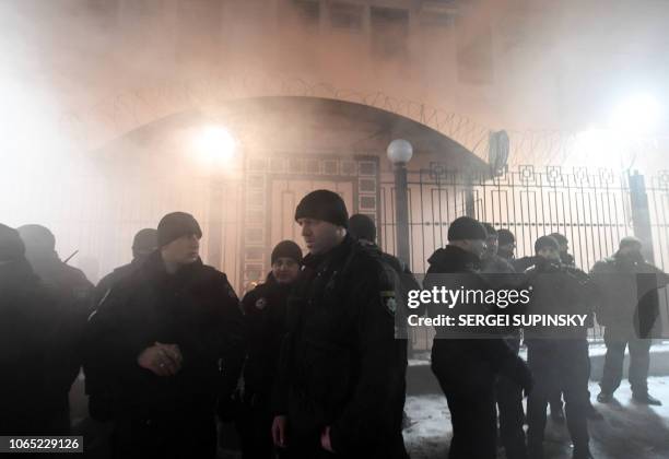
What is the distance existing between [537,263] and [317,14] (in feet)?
22.4

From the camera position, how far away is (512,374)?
90.7 inches

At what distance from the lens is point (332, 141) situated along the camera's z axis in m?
7.57

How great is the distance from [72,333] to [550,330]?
3.65 metres

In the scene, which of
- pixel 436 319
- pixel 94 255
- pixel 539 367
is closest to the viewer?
pixel 436 319

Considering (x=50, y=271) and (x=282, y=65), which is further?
(x=282, y=65)

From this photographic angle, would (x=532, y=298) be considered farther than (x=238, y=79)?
No

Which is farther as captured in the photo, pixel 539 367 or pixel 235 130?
pixel 235 130

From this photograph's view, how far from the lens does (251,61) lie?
23.7 ft

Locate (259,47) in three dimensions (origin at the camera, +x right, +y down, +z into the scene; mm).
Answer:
(-1554, -3777, 7270)

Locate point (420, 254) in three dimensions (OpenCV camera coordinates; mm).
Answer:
(1897, 544, 7742)

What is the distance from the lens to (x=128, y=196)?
647cm

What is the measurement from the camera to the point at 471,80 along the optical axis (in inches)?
319

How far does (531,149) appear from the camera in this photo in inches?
317

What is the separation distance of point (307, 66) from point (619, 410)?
7.63 metres

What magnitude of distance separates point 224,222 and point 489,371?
224 inches

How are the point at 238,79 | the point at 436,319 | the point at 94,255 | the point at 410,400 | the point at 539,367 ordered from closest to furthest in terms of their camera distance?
the point at 436,319 < the point at 539,367 < the point at 410,400 < the point at 94,255 < the point at 238,79

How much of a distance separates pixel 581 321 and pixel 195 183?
647 cm

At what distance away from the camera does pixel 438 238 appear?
26.0 ft

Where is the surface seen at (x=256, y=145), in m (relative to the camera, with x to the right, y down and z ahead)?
(-1.61, -1.72, 7.20)

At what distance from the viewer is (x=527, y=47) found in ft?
26.0

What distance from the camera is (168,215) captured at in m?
2.07

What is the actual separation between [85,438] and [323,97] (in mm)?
5689
